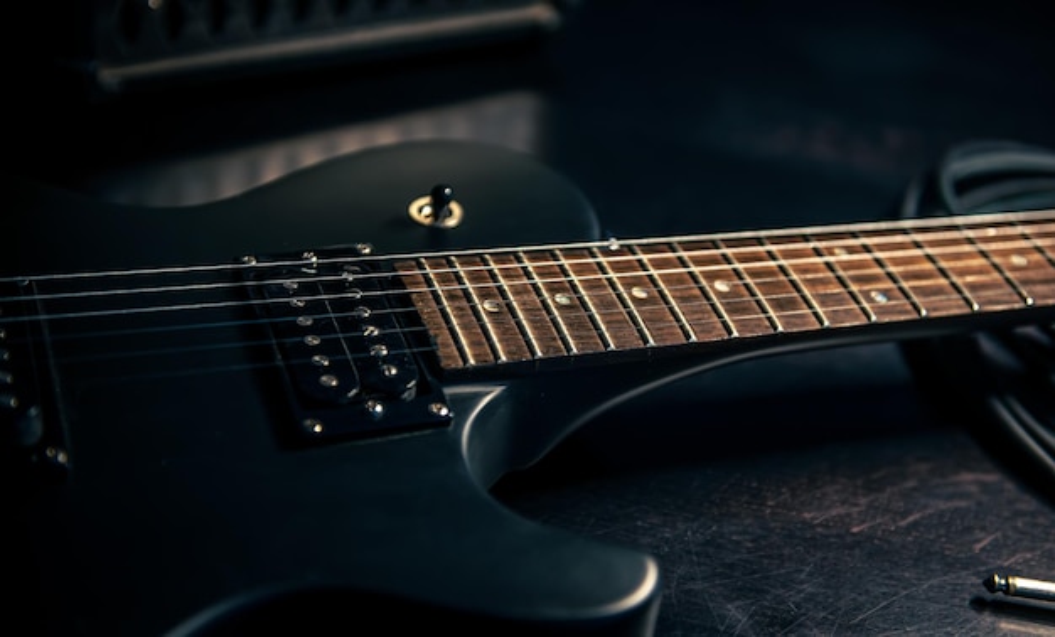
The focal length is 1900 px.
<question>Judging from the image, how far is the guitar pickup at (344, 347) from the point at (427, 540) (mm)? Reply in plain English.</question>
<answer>The estimated distance from the point at (427, 540) to the guitar pickup at (344, 347) is 79 mm.</answer>
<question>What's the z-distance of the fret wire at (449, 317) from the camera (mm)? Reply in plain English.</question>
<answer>The fret wire at (449, 317) lies at roughly 631 mm from the camera.</answer>
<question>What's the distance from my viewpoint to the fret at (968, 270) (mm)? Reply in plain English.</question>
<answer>The depth of the fret at (968, 270) is 713 mm.</answer>
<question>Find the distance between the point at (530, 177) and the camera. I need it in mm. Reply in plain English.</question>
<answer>From the lens, the point at (530, 177) is about 724 mm away.</answer>
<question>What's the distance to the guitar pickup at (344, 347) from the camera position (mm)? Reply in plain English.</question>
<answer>As far as I can tell, the guitar pickup at (344, 347) is 614 mm from the camera.</answer>
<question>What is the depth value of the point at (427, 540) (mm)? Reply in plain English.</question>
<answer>The point at (427, 540) is at a depth of 568 mm.</answer>
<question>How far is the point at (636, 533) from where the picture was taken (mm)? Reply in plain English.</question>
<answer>The range from the camera to the point at (636, 533) is 648 mm.</answer>
